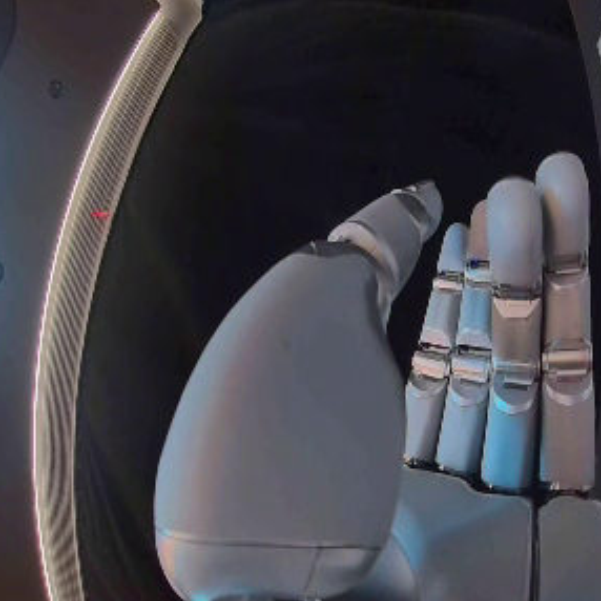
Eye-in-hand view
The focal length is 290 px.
I'm trying to figure out if the point at (288,108) or the point at (415,131) is closer to the camera. Which?

point at (415,131)

I'd like the distance from the camera to the point at (478,80). [millimetres] Number only.

503

what is distance of the point at (173,47) to the camera
[millimetres] Number only.

1230

The point at (335,55) closer than 1000 mm to the lens?

yep

How far does the camera sit from the point at (175,309)? [millimetres] Number only.

846

How far from the point at (288,108) is the point at (335,55)? [millimetres] Number only.

183

